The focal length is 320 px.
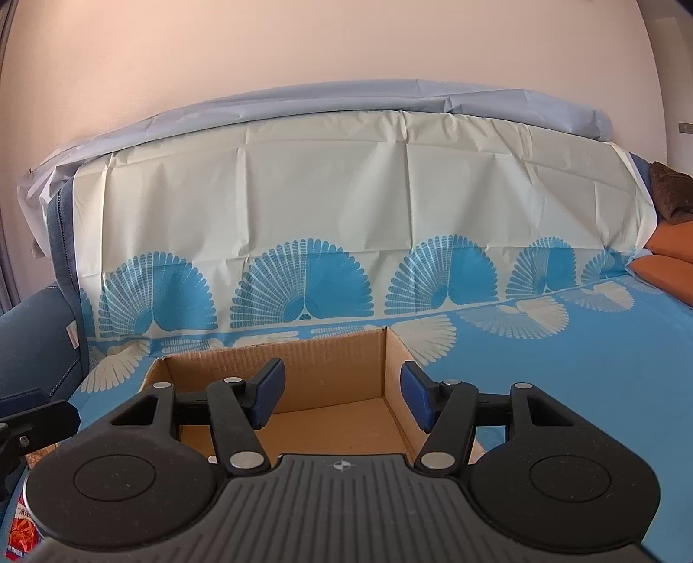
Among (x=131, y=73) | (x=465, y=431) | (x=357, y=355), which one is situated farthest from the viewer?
(x=131, y=73)

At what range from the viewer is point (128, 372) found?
1.604ft

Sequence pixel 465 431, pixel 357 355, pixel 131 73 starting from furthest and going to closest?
pixel 131 73 > pixel 357 355 > pixel 465 431

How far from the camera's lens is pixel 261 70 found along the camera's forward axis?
2.085 ft

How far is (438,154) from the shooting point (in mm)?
623

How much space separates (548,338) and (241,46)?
94.9 cm

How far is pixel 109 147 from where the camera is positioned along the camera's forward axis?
19.86 inches

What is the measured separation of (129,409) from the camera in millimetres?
70

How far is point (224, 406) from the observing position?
79 millimetres

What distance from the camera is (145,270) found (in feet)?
1.764

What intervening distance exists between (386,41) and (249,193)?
0.557 metres

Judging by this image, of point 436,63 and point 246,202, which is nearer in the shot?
point 246,202

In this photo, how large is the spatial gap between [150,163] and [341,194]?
39.3 cm

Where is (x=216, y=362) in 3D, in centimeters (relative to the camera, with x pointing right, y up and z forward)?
(-14.4, -8.3, 34.6)

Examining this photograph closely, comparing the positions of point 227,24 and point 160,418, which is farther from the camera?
point 227,24

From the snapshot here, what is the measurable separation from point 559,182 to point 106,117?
3.931ft

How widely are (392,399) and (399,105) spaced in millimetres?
585

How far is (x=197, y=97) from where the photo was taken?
2.055ft

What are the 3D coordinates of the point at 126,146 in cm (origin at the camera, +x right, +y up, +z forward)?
(-45.2, 30.1, 51.6)

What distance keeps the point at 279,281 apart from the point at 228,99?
428 mm

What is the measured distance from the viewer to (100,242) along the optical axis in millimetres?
509

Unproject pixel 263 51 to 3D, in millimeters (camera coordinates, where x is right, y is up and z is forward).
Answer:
(-193, 586, 621)
